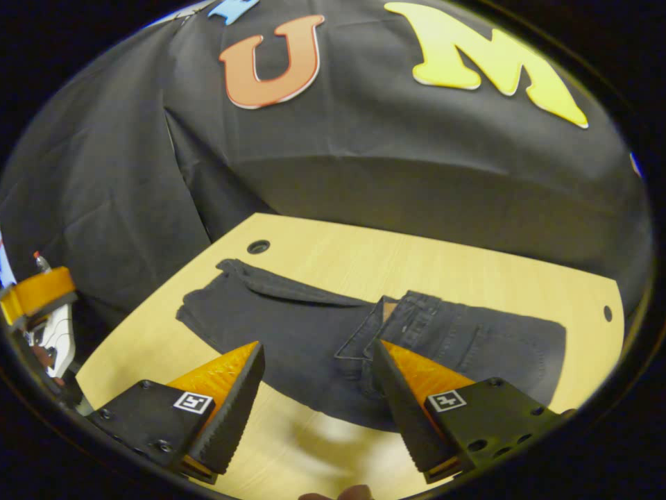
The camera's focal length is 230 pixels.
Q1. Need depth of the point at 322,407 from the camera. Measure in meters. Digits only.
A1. 0.185

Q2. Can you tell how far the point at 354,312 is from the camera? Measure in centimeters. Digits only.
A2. 30.0

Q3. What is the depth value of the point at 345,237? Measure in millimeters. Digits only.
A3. 470

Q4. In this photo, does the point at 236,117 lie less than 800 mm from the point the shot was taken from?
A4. Yes

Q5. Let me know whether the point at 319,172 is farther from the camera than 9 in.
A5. Yes

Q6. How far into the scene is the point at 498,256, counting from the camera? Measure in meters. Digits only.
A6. 0.375

